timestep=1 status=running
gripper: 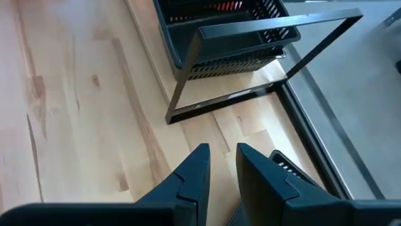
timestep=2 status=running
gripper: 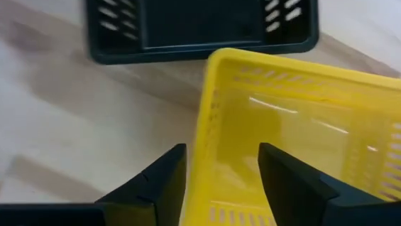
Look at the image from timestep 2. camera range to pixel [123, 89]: 17.6 cm
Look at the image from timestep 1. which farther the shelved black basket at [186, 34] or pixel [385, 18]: Pixel [385, 18]
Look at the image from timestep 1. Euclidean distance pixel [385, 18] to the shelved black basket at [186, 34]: 314.1 cm
